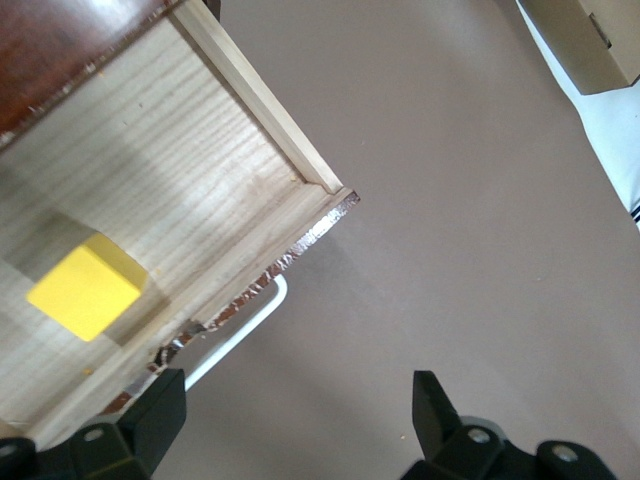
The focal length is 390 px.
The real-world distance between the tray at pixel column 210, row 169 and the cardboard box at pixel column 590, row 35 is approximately 19 inches.
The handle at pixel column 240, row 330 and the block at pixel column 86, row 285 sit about 4 inches from each other.
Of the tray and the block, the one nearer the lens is the block.
